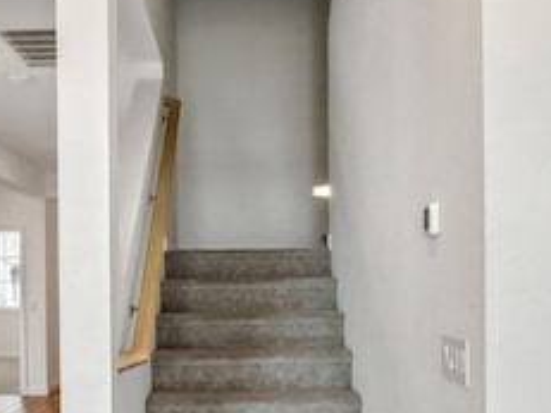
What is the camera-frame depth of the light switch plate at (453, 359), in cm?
188.6
